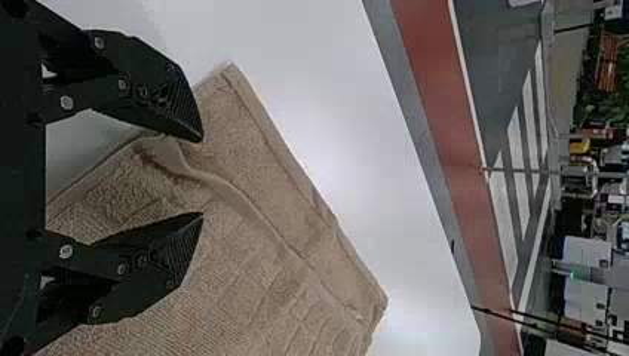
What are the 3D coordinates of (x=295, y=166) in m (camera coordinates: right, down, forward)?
(-0.016, -0.008, 0.275)

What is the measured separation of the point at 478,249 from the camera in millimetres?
3368

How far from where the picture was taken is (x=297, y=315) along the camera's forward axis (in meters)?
0.286

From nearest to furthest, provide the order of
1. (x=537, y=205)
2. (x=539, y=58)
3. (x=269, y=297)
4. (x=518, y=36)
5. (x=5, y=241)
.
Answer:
(x=5, y=241)
(x=269, y=297)
(x=518, y=36)
(x=539, y=58)
(x=537, y=205)

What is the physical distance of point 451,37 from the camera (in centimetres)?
253.8

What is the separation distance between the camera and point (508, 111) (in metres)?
3.910

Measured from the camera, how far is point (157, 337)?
0.656 feet

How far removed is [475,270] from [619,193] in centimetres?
675.8

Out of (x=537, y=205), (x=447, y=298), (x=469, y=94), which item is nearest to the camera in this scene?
(x=447, y=298)

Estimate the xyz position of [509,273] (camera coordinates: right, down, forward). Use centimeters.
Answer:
(274.4, 136.6, 448.5)

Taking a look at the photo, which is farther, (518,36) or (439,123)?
(518,36)

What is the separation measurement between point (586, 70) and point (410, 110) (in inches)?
364.55

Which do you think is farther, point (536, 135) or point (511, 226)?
point (536, 135)

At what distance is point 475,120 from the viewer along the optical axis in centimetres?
303.4

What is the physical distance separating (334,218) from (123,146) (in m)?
0.194

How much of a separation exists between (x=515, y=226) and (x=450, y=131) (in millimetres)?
2841

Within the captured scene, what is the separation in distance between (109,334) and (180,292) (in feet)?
0.139

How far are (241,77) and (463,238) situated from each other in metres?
3.197

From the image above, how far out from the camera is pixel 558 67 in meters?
6.102

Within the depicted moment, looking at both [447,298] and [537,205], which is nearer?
[447,298]

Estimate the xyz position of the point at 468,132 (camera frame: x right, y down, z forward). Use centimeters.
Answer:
(139.9, -40.2, 292.0)

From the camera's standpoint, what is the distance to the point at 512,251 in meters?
4.560

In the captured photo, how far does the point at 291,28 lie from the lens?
266 mm
